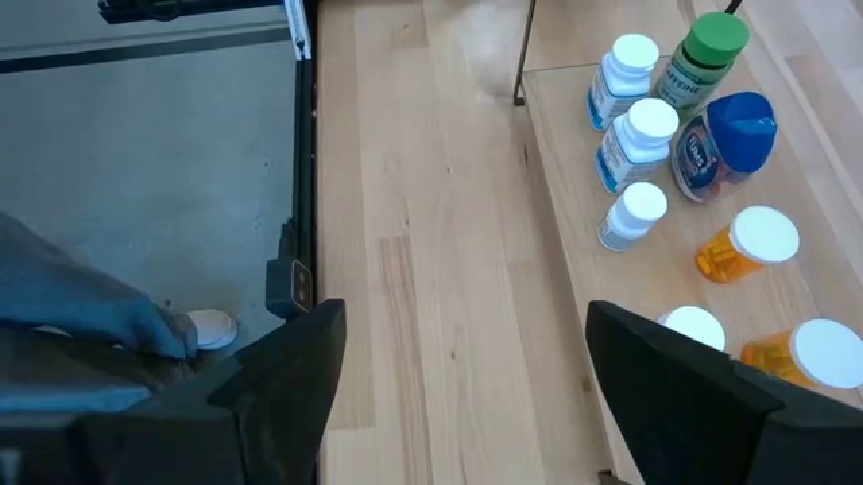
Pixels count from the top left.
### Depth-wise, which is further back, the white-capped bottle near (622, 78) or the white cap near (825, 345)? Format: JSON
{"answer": "white-capped bottle"}

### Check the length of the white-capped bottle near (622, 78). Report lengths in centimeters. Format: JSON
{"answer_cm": 9.0}

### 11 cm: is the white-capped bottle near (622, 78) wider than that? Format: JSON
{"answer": false}

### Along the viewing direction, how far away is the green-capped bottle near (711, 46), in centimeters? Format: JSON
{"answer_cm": 36.0}

